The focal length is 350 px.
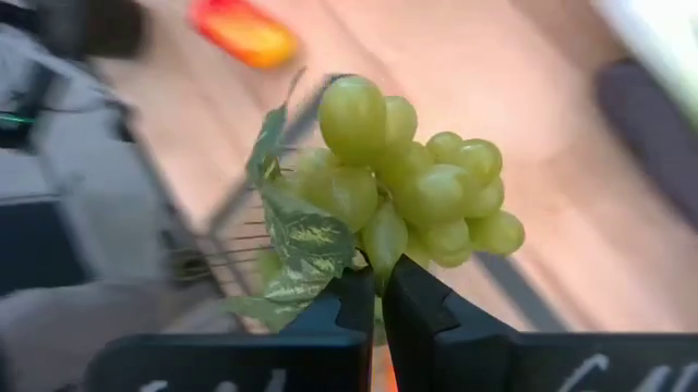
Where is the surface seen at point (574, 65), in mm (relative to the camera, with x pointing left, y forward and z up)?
(-177, 273, 104)

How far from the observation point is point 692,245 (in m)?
0.251

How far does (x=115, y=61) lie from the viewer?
544 millimetres

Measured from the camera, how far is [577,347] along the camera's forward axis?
3.5 cm

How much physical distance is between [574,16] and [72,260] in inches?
88.63

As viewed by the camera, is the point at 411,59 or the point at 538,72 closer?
the point at 538,72

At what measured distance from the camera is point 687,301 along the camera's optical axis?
255 mm

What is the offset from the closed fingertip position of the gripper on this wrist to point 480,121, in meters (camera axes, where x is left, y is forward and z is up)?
(-0.106, 0.199, 0.087)

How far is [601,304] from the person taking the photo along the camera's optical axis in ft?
0.916

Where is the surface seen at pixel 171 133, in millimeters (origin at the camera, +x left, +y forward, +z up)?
(249, 498, 94)

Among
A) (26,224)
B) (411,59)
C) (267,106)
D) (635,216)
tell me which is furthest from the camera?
(26,224)

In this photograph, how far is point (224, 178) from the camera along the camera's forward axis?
0.458m

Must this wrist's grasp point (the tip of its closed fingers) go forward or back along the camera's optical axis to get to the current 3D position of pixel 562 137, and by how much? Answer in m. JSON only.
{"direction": "forward", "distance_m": 0.172}

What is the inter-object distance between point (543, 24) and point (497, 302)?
23.6 cm

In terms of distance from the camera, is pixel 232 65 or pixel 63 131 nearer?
pixel 232 65

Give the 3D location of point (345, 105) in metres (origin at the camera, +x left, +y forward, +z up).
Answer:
(0.001, 0.095, 0.025)

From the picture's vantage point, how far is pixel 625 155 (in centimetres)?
26.3

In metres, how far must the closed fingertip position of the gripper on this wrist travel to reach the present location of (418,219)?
0.017

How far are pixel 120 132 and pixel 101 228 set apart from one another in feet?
5.564

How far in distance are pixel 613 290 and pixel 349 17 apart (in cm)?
33.8

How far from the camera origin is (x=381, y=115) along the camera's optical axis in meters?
0.099

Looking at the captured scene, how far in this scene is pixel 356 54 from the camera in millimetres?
357

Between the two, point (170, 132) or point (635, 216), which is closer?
point (635, 216)

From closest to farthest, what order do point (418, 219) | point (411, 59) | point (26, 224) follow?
point (418, 219) → point (411, 59) → point (26, 224)

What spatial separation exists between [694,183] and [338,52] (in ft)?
1.009

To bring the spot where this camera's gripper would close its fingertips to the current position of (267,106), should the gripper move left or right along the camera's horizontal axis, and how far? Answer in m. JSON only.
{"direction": "left", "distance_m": 0.104}

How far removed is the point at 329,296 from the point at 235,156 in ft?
1.331
